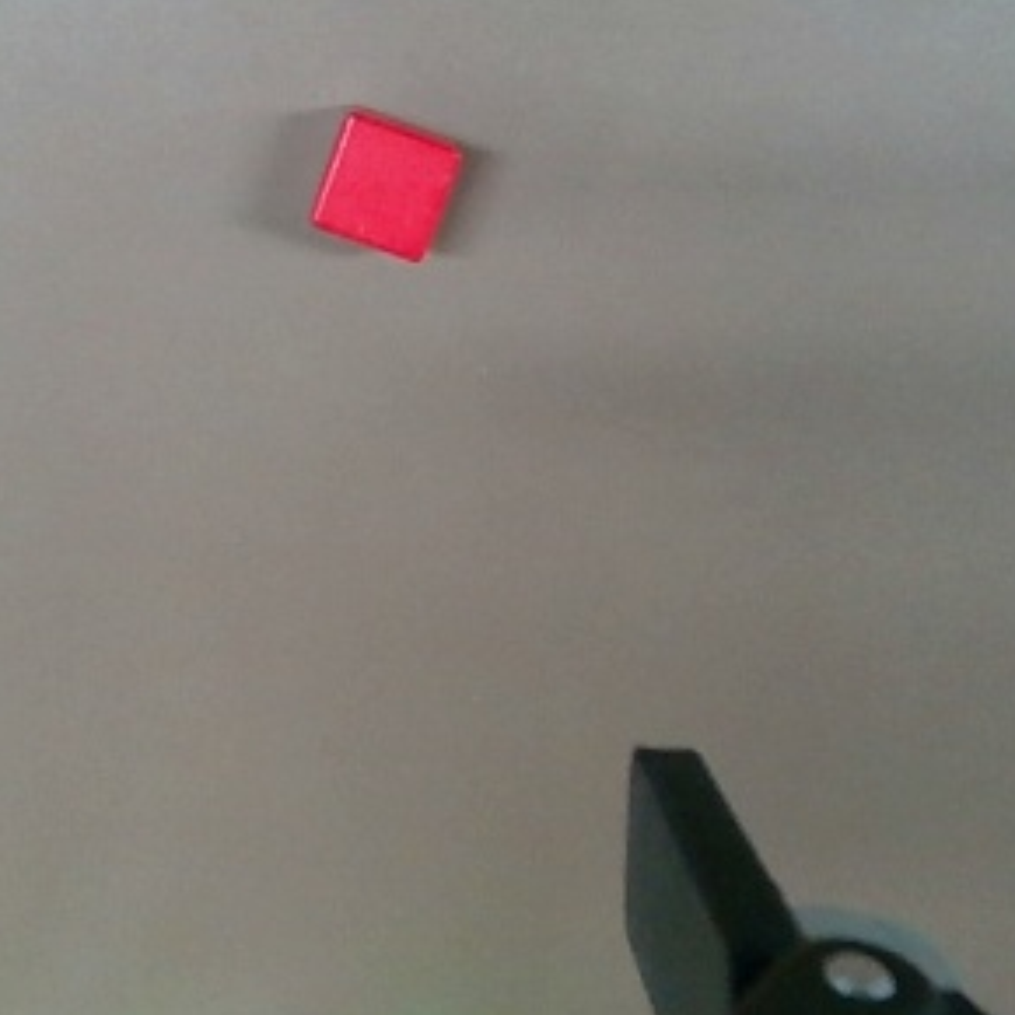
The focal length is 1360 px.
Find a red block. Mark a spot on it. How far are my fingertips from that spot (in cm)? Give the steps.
Where the fingertips would meet: at (229, 832), depth ≈ 16.4 cm
Red block: at (393, 173), depth ≈ 56.0 cm
Forward = object depth - fingertip depth = 56.0 - 16.4 = 39.6 cm
Right of the fingertips ≈ 4.3 cm
Down from the fingertips ≈ -12.2 cm
Straight-line distance = √(forward² + right² + down²) = √(39.6² + 4.3² + (-12.2)²) = 41.7 cm
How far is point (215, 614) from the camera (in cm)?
65.7
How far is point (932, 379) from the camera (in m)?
0.620
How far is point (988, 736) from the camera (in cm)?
65.8
